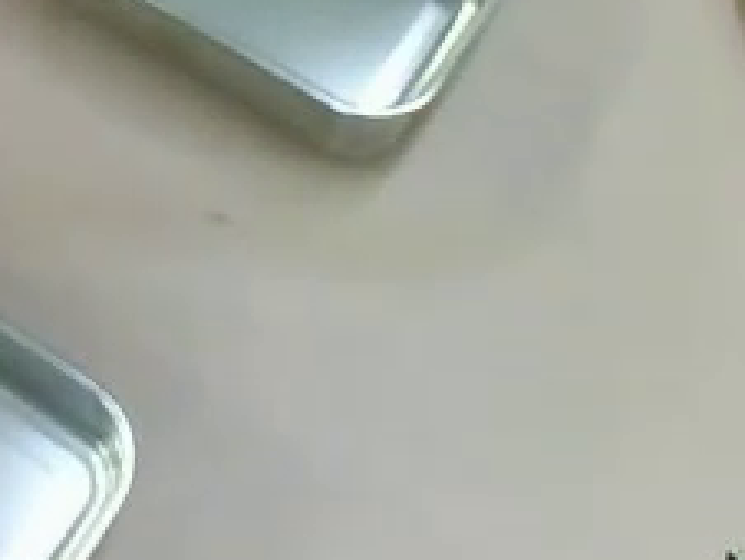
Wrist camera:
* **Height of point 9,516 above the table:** 0.0 cm.
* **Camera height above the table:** 42.1 cm.
